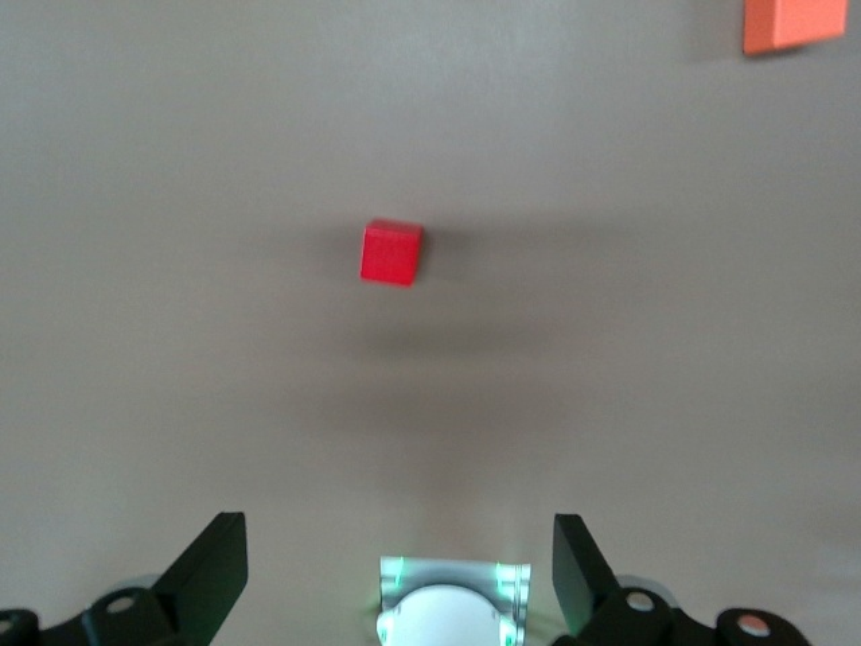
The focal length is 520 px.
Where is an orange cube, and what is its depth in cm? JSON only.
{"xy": [775, 23], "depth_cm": 39.0}
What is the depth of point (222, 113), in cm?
47.2
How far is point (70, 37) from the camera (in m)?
0.456
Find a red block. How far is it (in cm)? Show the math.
Location: (393, 242)
Edge pixels: (363, 249), (417, 256)
Apparent size = sqrt((417 - 363)^2 + (256 - 249)^2) = 54 px
Actual size ≈ 4.7 cm
Depth = focal length * actual size / apparent size = 520 * 4.7 / 54 = 45.3 cm
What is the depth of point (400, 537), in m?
0.644
